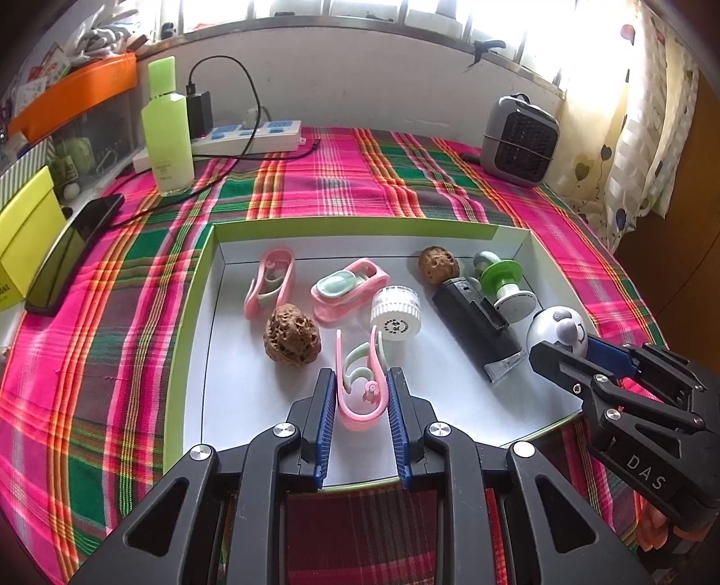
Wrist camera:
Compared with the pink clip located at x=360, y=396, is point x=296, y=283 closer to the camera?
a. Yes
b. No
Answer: b.
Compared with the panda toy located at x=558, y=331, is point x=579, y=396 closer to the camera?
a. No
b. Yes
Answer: b.
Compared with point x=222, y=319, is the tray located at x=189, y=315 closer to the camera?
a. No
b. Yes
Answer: b.
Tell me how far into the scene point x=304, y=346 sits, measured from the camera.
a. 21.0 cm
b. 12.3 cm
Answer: b.
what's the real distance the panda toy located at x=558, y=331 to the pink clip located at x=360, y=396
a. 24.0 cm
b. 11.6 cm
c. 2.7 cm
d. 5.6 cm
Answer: b.
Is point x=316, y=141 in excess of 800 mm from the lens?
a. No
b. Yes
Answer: a.
